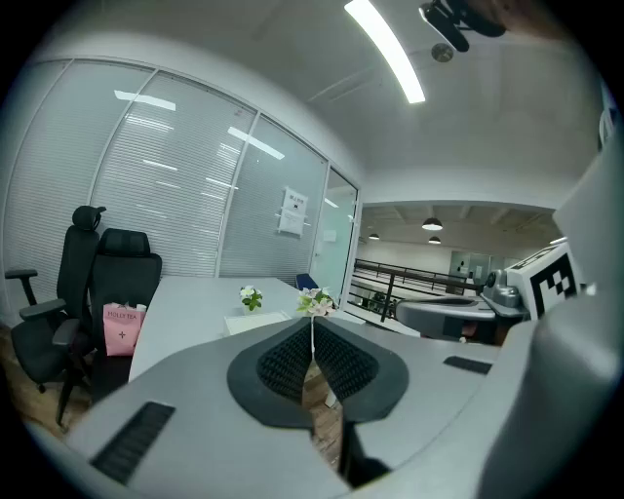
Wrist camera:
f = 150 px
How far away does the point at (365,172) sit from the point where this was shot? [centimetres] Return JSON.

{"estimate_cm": 276.8}

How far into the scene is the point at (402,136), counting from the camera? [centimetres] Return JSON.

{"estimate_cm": 204.0}

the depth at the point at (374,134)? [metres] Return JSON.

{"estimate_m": 2.193}

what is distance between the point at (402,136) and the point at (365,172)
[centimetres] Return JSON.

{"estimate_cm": 100.9}

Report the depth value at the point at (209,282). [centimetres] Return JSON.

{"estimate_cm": 94.3}

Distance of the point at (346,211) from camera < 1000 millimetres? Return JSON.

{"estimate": false}

